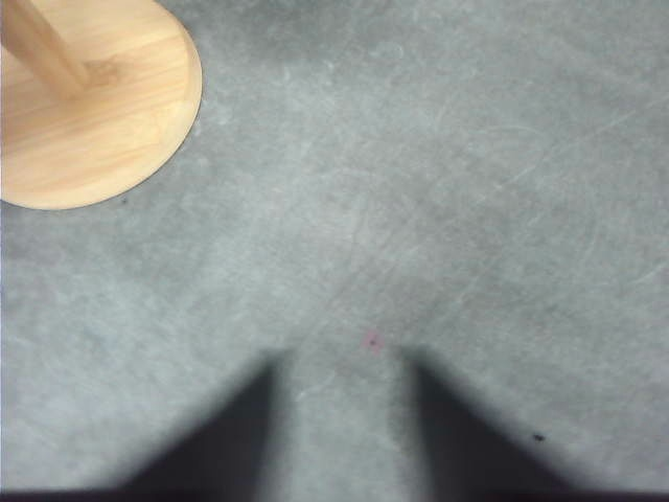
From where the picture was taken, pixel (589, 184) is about 26.4 cm away.
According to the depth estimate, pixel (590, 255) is 25.2 cm from the camera.
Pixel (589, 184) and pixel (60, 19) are 32.6 cm apart.
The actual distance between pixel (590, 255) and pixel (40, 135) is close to 30.9 cm.
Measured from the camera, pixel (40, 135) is 26.6 cm away.
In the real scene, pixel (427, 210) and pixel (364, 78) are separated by 9.2 cm, point to point.
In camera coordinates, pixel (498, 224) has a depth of 25.8 cm.
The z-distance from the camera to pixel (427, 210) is 26.1 cm.
